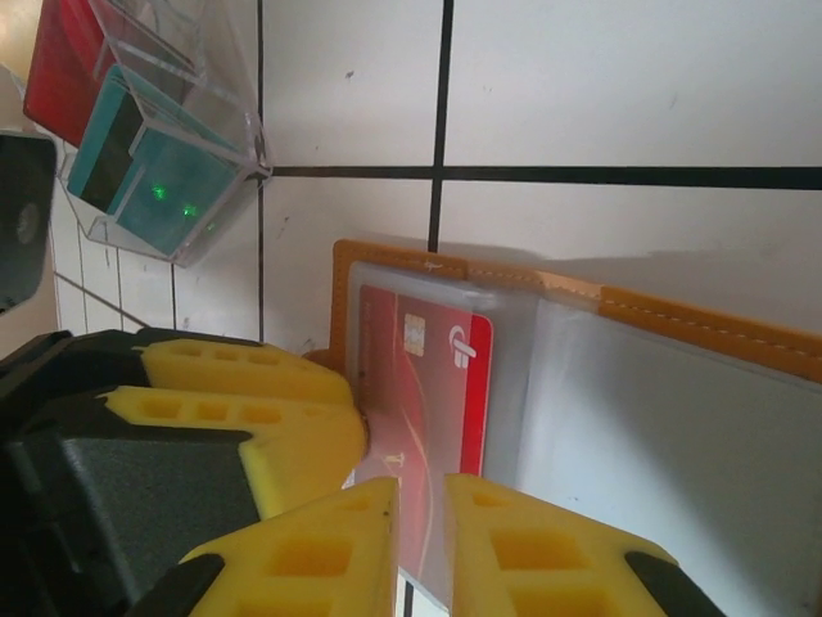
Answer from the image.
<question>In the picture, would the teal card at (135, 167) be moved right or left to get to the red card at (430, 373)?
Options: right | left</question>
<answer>right</answer>
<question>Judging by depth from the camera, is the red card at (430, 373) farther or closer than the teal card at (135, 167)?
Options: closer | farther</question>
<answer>closer</answer>
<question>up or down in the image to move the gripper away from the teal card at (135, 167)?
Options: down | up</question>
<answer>down</answer>
